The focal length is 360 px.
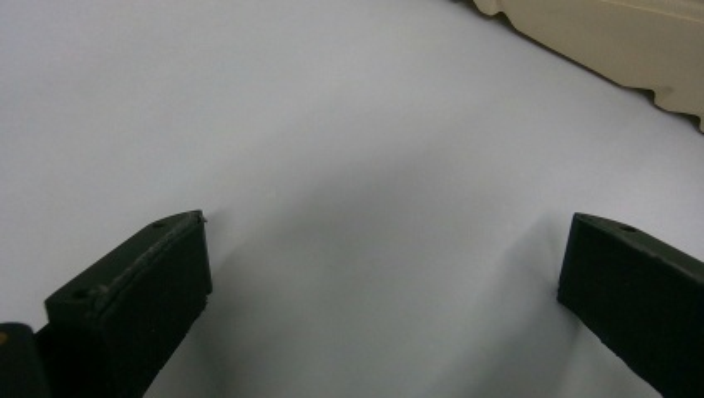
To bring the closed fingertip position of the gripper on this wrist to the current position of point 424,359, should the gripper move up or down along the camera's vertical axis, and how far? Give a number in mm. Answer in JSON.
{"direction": "down", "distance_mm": 39}

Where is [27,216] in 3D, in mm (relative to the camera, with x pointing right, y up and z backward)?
(-108, -6, -119)

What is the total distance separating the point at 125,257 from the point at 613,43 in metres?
0.175

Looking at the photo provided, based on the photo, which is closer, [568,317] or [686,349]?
[686,349]

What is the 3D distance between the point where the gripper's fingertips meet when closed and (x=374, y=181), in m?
0.018

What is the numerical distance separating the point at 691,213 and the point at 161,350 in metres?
0.162

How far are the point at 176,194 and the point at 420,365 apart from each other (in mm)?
96

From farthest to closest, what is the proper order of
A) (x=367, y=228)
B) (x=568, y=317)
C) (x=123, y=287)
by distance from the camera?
(x=367, y=228) > (x=568, y=317) > (x=123, y=287)

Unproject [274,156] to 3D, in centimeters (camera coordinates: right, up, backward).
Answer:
(-2.8, 1.6, -13.1)

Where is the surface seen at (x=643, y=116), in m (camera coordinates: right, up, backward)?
(0.113, 0.032, -0.138)

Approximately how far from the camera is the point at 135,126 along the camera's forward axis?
0.133 meters

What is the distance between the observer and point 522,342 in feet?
0.346

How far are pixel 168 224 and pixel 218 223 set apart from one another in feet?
0.131

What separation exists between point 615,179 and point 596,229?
0.062m

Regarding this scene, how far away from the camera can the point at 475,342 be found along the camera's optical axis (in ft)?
0.346

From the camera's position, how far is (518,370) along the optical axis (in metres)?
0.103

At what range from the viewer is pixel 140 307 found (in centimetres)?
6.3

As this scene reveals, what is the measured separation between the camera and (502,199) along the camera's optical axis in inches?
4.86

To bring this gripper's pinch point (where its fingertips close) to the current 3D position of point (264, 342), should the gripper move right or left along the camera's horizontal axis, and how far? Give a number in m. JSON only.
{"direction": "left", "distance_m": 0.035}

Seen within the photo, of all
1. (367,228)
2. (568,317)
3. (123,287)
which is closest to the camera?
(123,287)

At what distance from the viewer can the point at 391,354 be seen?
106mm

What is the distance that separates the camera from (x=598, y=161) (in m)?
0.130

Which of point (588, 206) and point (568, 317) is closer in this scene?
point (568, 317)

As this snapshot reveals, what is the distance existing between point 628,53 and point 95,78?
208 mm

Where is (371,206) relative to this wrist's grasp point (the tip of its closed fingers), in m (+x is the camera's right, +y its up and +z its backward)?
(-0.003, 0.005, -0.008)

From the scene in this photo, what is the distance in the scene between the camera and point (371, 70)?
5.71 inches

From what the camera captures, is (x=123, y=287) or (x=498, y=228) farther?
(x=498, y=228)
